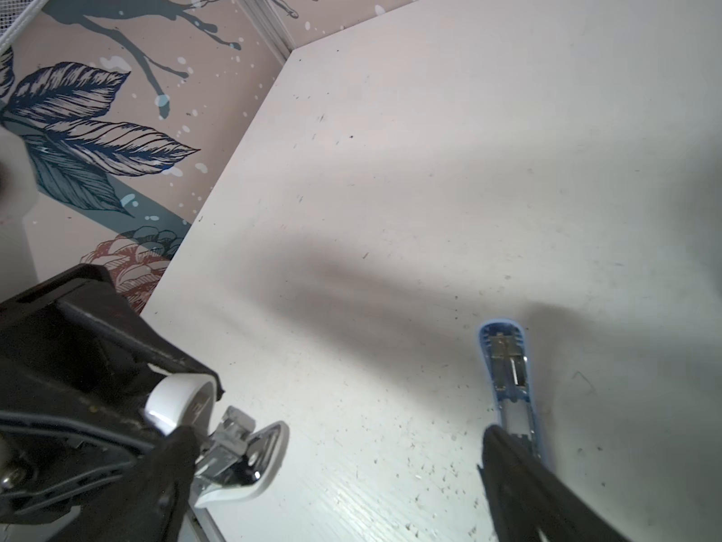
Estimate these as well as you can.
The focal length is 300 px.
Could you figure out which of the spot at pixel (268,452) and the spot at pixel (553,131) is farther away? Use a full sentence.

In terms of distance to the camera, between the spot at pixel (268,452) and the spot at pixel (553,131) the larger belongs to the spot at pixel (553,131).

Estimate the distance that separates the spot at pixel (553,131) and the spot at pixel (373,199). Roughly is fine. Use a full sentence.

The spot at pixel (373,199) lies at a distance from the spot at pixel (553,131) of about 18 cm.

Is the spot at pixel (373,199) nearer to the camera than the spot at pixel (384,520), or the other way round? Use a full sentence.

Between the spot at pixel (384,520) and the spot at pixel (373,199), the one closer to the camera is the spot at pixel (384,520).

